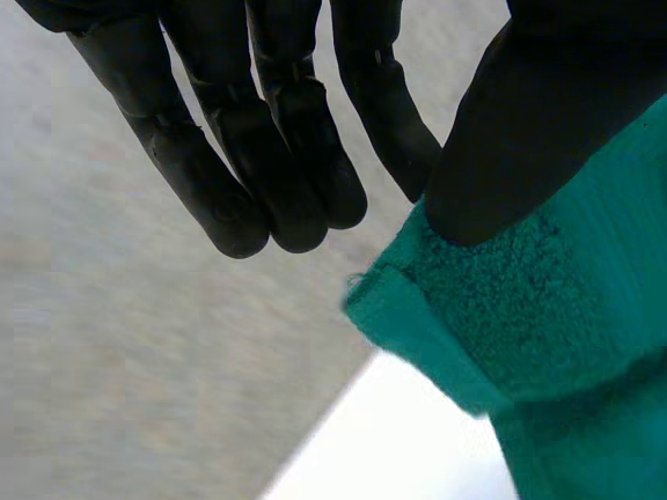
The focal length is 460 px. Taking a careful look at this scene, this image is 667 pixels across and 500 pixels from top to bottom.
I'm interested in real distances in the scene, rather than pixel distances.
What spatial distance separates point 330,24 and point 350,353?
463 mm

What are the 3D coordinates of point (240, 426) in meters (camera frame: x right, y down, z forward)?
(-0.116, 0.221, 0.567)

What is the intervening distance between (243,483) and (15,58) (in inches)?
22.01

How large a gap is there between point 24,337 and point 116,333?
3.51 inches

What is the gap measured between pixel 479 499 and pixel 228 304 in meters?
0.351

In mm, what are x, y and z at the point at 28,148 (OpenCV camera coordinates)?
(-336, -112, 510)

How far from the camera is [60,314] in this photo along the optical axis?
50.9 cm

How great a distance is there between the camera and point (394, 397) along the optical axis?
0.530 metres

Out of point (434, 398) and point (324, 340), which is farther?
point (324, 340)

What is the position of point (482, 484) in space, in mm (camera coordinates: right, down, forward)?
(128, 201, 379)

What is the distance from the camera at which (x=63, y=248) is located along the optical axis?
1.689ft

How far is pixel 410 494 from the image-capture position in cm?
41.6

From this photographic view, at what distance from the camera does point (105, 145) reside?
21.12 inches

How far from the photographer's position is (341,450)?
1.714ft

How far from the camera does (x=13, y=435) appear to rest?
0.487 meters

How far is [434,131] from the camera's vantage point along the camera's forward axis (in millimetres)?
688

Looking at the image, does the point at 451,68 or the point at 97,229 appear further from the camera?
the point at 451,68

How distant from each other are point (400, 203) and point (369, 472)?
14.32 inches

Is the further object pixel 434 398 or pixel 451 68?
pixel 451 68

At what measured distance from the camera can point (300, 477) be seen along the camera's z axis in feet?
1.767

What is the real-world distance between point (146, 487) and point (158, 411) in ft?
0.288
